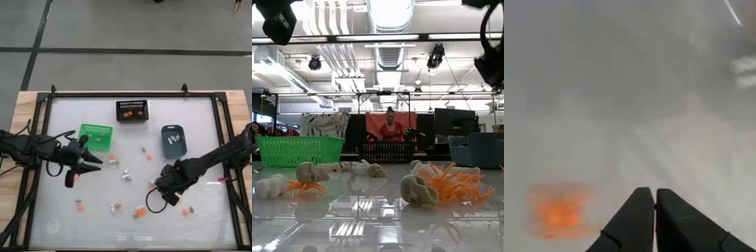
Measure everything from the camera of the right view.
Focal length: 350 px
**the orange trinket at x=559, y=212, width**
2.4 centimeters

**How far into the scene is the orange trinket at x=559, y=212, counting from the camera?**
15.8 centimeters

